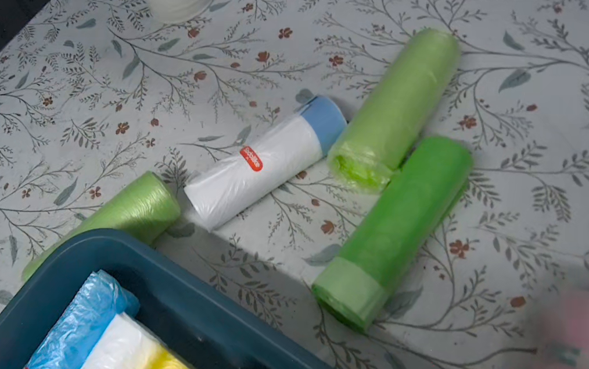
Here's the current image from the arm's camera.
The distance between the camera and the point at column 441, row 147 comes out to 31.8 centimeters.
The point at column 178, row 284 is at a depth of 25.5 centimeters.
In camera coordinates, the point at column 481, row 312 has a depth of 29.6 centimeters.
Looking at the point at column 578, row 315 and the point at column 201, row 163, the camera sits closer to the point at column 578, row 315.
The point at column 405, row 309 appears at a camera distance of 29.9 centimeters.
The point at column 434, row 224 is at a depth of 30.1 centimeters.
